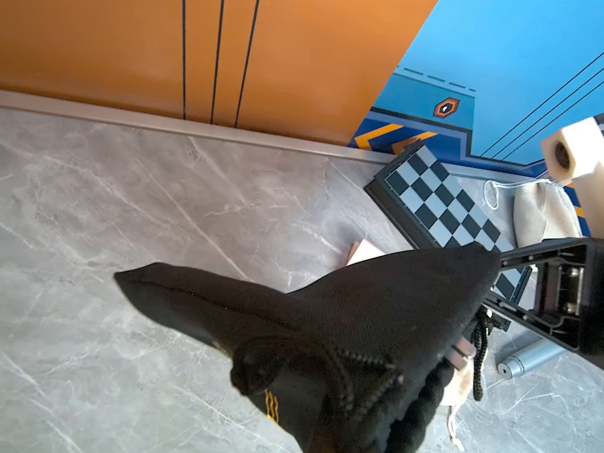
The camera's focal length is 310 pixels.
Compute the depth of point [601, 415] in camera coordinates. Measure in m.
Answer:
Approximately 0.489 m.
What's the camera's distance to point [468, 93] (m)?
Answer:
I'd estimate 0.494 m.
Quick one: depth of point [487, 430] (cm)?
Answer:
Estimated at 41.7 cm.
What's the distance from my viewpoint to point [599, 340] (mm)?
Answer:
I'd estimate 150 mm.
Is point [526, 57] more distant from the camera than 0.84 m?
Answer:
Nope.
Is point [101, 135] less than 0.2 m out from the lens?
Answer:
Nope.
